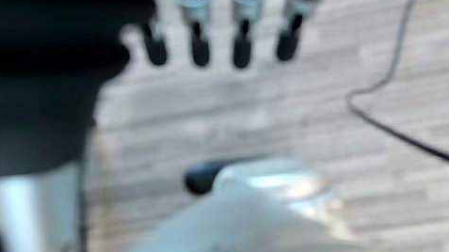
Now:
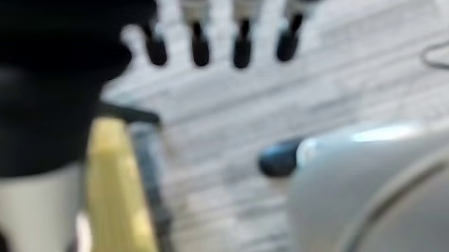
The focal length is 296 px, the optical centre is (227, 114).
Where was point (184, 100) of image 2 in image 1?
[124, 108]
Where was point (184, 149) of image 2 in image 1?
[115, 157]
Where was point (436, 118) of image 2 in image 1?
[348, 155]
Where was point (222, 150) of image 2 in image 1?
[153, 163]
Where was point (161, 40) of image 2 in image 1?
on the gripper
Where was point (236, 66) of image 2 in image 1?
on the gripper
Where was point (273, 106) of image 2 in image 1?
[207, 126]
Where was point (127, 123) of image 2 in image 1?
hidden
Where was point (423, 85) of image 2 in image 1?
[340, 124]
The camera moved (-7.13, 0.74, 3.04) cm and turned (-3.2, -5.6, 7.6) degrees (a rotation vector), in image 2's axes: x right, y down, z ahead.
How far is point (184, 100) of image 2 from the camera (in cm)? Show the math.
In image 1: (124, 108)
Lens distortion: small
Corrected for the turn = (124, 108) rotated by (3.2, 5.6, -7.6) degrees = (154, 103)
Parallax in x = 154 - 184 = -30 px
Pixels from centre = 154 - 227 = -73 px
Depth = (focal length * move right - pixels from centre * move ahead) / parallax = (296 * (-7.13) - (-73) * 3.04) / (-30) = (-2110.48 - (-221.92)) / (-30) = -1888.56 / (-30) = 63.0 cm
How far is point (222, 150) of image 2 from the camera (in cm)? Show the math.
In image 1: (153, 163)
Lens distortion: small
Corrected for the turn = (153, 163) rotated by (3.2, 5.6, -7.6) degrees = (189, 153)
Parallax in x = 189 - 222 = -33 px
Pixels from centre = 189 - 227 = -38 px
Depth = (focal length * move right - pixels from centre * move ahead) / parallax = (296 * (-7.13) - (-38) * 3.04) / (-33) = (-2110.48 - (-115.52)) / (-33) = -1994.96 / (-33) = 60.5 cm
